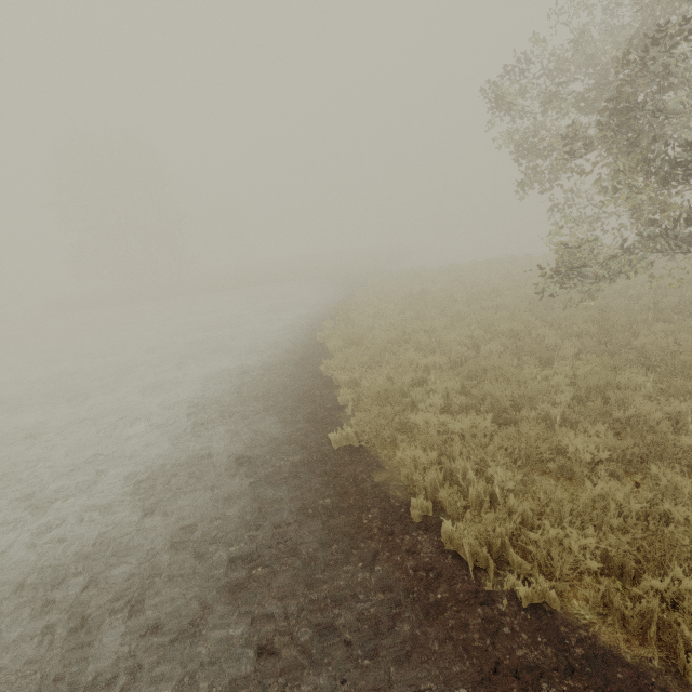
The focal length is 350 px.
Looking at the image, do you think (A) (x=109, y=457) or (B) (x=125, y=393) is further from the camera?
(B) (x=125, y=393)

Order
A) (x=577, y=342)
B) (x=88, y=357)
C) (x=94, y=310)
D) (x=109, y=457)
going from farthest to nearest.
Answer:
(x=94, y=310) → (x=88, y=357) → (x=577, y=342) → (x=109, y=457)

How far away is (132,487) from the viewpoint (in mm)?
5801

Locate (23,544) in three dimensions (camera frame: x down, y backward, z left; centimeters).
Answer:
(281, -491, 458)

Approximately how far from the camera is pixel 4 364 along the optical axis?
53.1 feet

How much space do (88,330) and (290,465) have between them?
2275 cm

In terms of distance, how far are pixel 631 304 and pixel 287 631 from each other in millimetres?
12551

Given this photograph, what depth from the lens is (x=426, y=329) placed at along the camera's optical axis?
33.0 ft

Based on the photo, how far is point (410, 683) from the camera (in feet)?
9.16

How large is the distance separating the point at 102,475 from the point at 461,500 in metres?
6.19

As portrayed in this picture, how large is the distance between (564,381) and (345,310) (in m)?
9.36

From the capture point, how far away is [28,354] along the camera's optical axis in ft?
58.2

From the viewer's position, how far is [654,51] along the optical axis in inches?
300

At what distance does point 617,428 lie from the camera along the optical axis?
5.16 m

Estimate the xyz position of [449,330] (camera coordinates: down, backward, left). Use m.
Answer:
(-0.46, -10.09, -3.01)

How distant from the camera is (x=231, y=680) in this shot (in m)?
2.99

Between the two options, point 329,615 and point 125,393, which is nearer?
point 329,615

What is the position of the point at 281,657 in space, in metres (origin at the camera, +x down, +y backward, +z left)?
(2.79, -3.10, 0.58)

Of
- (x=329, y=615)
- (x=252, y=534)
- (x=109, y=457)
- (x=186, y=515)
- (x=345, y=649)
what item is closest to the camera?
(x=345, y=649)

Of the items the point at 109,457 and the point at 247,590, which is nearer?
the point at 247,590

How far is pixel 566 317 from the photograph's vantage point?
10.5m
